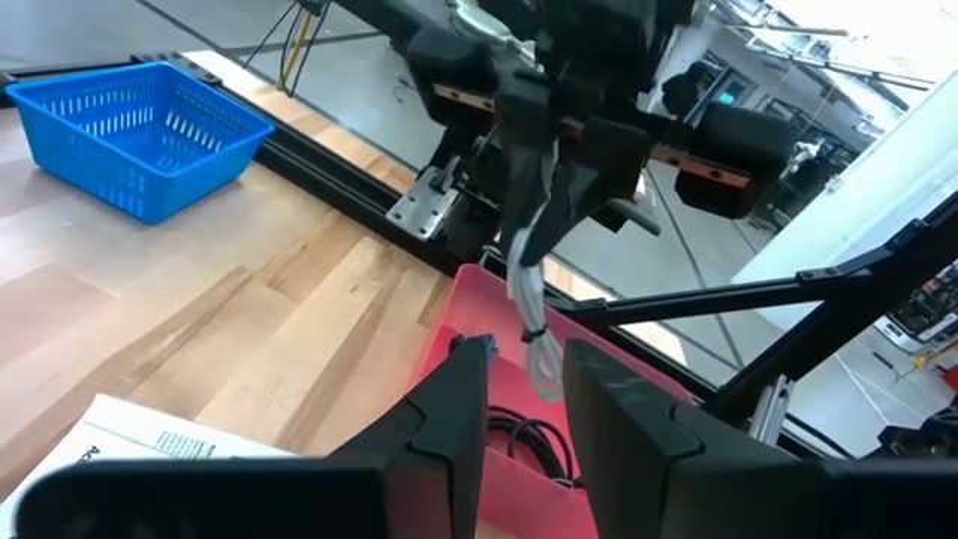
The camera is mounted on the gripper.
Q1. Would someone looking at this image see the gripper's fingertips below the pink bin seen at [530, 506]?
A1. No.

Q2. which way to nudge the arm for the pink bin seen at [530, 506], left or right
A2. Right.

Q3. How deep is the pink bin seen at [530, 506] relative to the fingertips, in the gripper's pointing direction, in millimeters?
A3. Approximately 151 millimeters.

